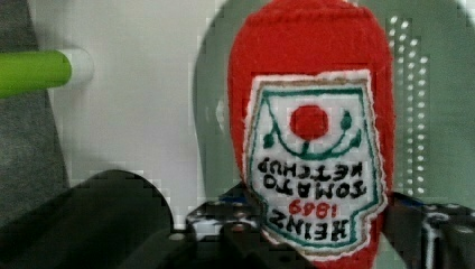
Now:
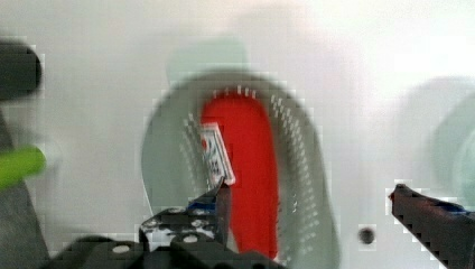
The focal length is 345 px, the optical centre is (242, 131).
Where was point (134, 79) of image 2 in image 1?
out of view
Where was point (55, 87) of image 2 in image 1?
out of view
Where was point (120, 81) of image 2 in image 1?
out of view
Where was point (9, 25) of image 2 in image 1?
out of view
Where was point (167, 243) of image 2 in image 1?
on the gripper
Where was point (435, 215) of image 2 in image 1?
on the gripper
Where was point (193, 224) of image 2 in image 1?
on the gripper
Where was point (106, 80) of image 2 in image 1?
out of view
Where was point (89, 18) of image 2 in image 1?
out of view
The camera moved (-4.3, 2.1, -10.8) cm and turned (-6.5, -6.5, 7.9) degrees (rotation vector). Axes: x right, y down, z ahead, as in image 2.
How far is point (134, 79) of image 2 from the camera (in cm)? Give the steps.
Match in image 1: out of view, so can't triangulate
Estimated depth ≈ 35.2 cm
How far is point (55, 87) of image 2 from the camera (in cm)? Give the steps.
Match in image 1: out of view, so can't triangulate
Estimated depth ≈ 33.9 cm
